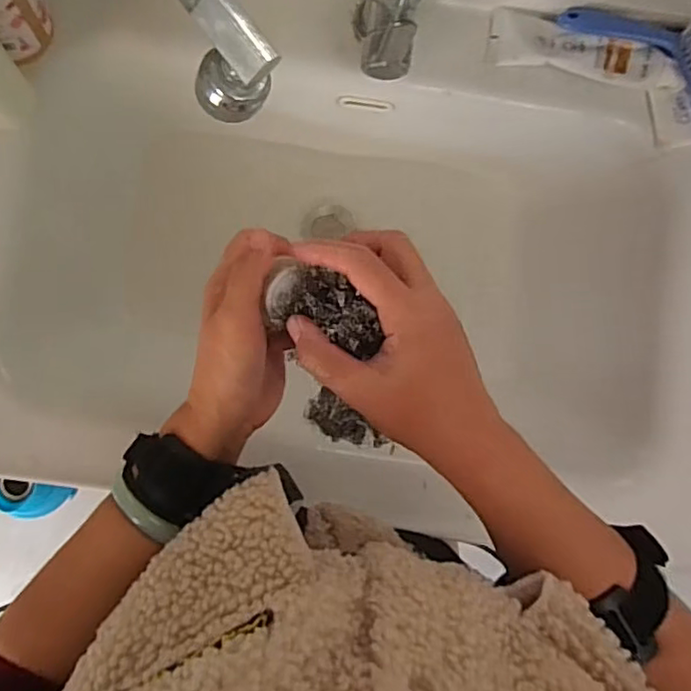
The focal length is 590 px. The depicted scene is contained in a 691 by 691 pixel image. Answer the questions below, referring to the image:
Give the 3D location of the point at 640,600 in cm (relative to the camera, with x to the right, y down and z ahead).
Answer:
(14.2, 12.2, 34.9)

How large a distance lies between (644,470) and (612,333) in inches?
5.06

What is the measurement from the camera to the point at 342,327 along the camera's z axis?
1.068ft

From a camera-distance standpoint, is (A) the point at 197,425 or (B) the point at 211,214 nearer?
(A) the point at 197,425

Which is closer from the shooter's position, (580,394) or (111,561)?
(111,561)

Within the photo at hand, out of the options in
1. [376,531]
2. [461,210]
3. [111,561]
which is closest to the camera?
[111,561]

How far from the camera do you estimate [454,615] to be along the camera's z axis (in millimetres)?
293

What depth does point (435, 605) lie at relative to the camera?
0.959 ft

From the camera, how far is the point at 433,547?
1.567ft

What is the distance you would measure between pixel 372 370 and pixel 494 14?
0.413m

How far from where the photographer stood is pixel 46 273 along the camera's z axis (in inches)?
19.78

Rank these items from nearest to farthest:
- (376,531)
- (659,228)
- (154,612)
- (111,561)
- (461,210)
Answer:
(154,612) → (111,561) → (376,531) → (659,228) → (461,210)

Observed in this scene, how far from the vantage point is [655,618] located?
34.9 cm

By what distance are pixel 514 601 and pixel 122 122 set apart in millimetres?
500

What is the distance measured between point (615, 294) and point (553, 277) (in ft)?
0.188

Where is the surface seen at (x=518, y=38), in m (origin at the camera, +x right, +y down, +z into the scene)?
(0.157, -0.288, 0.544)

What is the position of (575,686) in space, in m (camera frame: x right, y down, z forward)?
(0.091, 0.137, 0.293)

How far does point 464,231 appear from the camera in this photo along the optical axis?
67.2 cm

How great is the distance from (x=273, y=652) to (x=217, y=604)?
56mm

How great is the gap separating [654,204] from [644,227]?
2.4cm

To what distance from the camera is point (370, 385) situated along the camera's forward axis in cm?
32.3

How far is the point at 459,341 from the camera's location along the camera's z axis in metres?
0.332

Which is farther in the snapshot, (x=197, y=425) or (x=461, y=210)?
(x=461, y=210)
